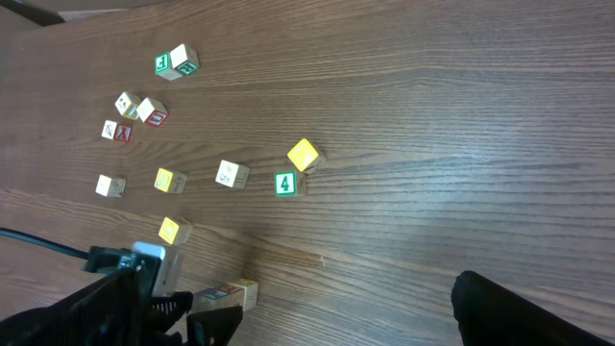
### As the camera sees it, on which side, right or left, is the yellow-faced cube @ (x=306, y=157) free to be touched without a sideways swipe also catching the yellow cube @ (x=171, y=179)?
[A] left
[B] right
[B] right

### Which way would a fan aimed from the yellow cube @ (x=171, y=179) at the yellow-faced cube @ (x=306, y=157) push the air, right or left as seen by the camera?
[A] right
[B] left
[A] right

